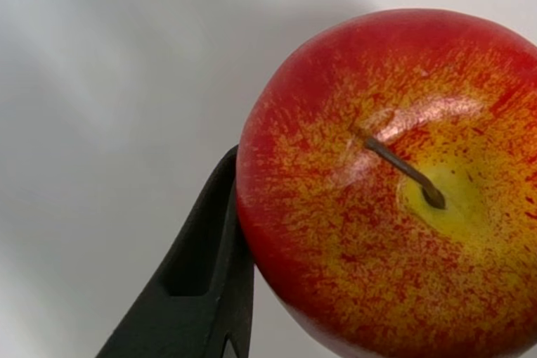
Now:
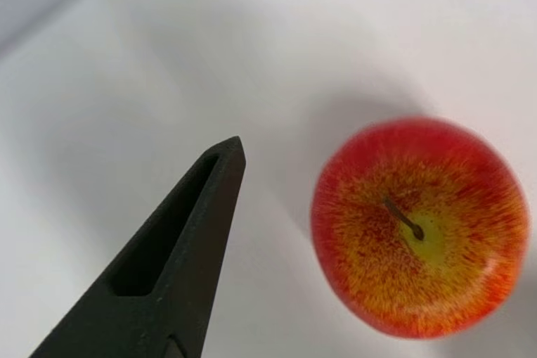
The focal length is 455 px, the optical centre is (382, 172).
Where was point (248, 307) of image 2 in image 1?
hidden
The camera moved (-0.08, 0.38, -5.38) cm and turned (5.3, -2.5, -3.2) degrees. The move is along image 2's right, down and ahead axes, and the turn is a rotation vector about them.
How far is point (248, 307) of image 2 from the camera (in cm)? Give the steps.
In image 1: hidden, so can't triangulate
Depth ≈ 22.7 cm
